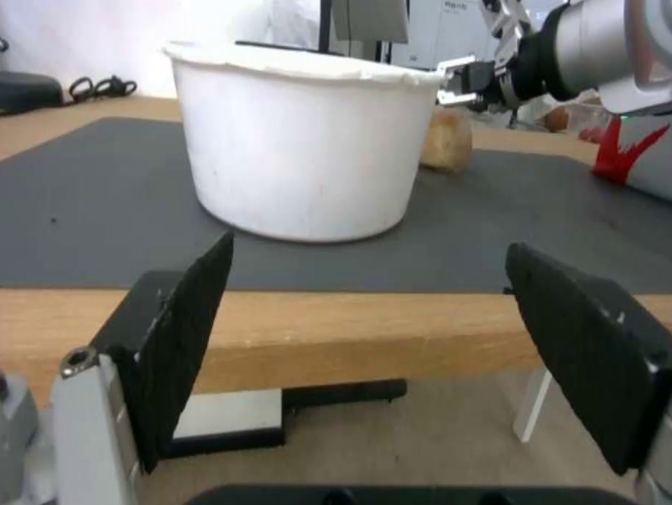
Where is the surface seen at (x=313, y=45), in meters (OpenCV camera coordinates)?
(-0.043, -0.303, 0.689)

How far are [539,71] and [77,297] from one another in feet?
1.383

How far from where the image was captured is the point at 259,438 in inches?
42.41

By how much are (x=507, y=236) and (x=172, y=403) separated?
0.304 meters

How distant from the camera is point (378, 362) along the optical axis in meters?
0.206

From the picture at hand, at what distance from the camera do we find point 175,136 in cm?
47.7

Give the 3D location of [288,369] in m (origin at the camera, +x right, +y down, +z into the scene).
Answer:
(-0.026, 0.048, 0.196)

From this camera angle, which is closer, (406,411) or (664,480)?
(664,480)

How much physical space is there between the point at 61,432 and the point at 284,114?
17.6 centimetres

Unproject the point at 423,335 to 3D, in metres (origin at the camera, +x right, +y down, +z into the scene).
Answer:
(0.051, 0.036, 0.205)

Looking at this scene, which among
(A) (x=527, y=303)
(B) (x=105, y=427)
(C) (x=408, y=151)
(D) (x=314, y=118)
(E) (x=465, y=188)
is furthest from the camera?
(E) (x=465, y=188)

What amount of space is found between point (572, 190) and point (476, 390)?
3.392 feet

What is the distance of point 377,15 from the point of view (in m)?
1.778

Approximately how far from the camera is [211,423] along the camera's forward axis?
3.425 ft

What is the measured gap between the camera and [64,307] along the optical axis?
0.191 metres

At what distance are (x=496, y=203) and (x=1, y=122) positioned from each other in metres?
0.611

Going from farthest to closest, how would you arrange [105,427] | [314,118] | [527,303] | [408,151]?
[408,151] → [314,118] → [527,303] → [105,427]

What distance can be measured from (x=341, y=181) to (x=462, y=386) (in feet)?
4.243

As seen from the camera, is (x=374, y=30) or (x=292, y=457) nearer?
(x=292, y=457)

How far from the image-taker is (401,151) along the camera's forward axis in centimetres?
26.1

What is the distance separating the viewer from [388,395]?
1235 mm

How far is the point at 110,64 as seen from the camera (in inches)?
27.68

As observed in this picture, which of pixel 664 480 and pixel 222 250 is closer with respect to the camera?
pixel 664 480
